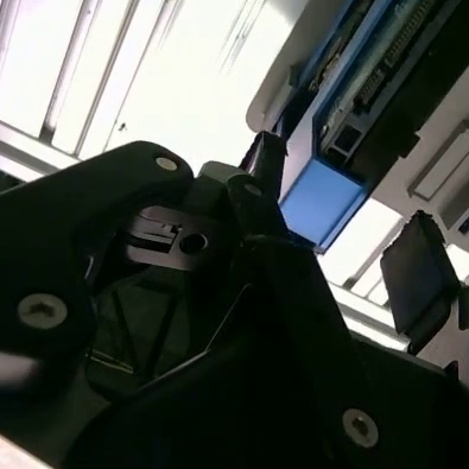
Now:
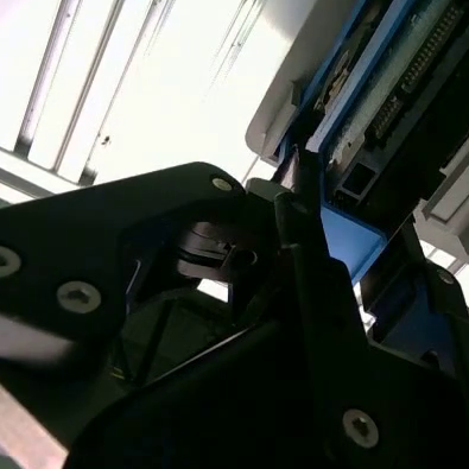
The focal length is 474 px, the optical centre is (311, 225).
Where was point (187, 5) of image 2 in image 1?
[196, 1]
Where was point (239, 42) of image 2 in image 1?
[243, 34]
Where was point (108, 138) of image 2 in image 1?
[124, 125]
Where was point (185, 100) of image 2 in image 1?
[195, 88]
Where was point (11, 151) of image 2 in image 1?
[36, 137]
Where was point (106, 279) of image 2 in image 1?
on the gripper
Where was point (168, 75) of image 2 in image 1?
[179, 65]
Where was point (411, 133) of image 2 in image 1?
[388, 98]
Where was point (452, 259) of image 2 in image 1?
hidden
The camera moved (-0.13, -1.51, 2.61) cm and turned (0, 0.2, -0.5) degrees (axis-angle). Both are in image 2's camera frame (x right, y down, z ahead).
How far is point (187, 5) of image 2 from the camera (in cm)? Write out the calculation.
Match in image 1: (196, 1)
Lens distortion: small
Corrected for the turn = (196, 1) rotated by (0, -0.2, 0.5) degrees = (196, 0)
Parallax in x = 196 − 187 = 9 px, too small to triangulate
Estimated depth ≈ 24.2 cm
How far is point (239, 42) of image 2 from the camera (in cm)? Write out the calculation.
Match in image 1: (243, 34)
Lens distortion: small
Corrected for the turn = (243, 34) rotated by (0, -0.2, 0.5) degrees = (243, 33)
Parallax in y = 33 − 42 = -9 px, too small to triangulate
Estimated depth ≈ 25.1 cm
